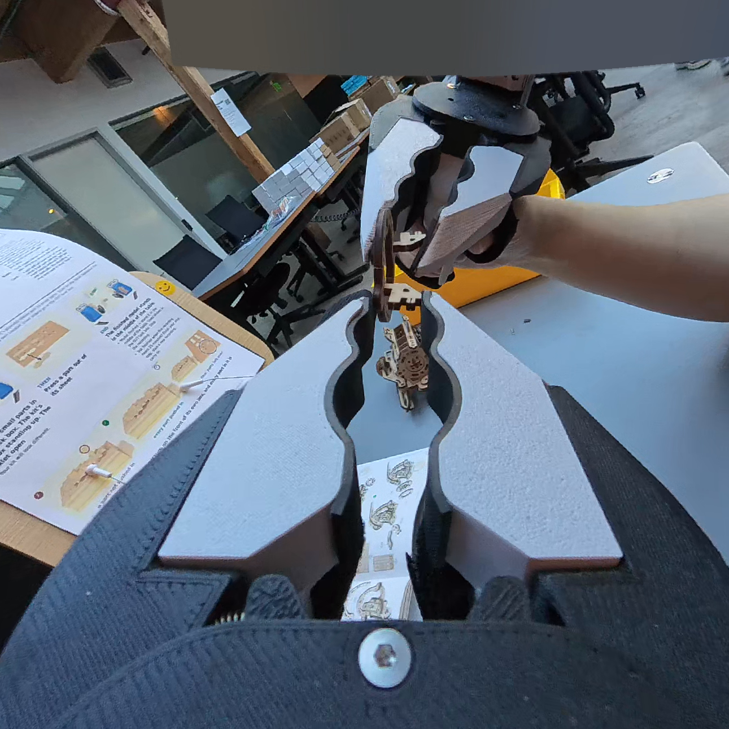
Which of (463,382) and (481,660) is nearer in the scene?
(481,660)

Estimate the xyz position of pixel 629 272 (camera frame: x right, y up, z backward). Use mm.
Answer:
(199, 70, -318)

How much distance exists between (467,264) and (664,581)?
258 mm

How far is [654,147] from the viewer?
2230 mm

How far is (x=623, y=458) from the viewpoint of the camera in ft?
0.250

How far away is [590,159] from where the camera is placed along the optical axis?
255.6cm

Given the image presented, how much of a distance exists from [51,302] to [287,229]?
2.655 metres

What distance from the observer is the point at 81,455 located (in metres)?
0.484

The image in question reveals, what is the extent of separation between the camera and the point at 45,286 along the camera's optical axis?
549 millimetres

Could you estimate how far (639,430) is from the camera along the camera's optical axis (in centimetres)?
37.4

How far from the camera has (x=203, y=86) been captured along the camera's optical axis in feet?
14.434

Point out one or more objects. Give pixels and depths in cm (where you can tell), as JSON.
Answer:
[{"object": "grey table", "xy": [679, 445], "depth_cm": 34.3}, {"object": "dark wooden ring", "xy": [384, 251]}, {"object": "laptop", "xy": [661, 180], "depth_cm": 61.0}, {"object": "open booklet", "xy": [388, 503], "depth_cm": 48.8}, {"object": "partly built wooden model", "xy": [406, 366], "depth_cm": 57.0}]

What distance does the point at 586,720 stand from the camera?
46 millimetres

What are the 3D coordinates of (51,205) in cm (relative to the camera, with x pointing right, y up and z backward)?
(-290.3, 153.0, -446.6)

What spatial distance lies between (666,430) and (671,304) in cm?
10.6

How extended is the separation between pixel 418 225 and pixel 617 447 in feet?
0.666
